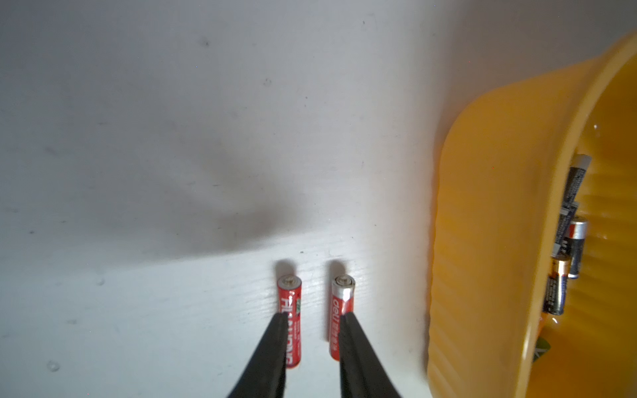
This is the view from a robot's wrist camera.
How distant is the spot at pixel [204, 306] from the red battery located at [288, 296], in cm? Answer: 4.5
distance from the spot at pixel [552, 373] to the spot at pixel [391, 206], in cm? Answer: 21.2
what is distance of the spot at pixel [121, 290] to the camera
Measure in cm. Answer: 10.5
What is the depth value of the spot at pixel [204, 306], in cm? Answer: 11.7
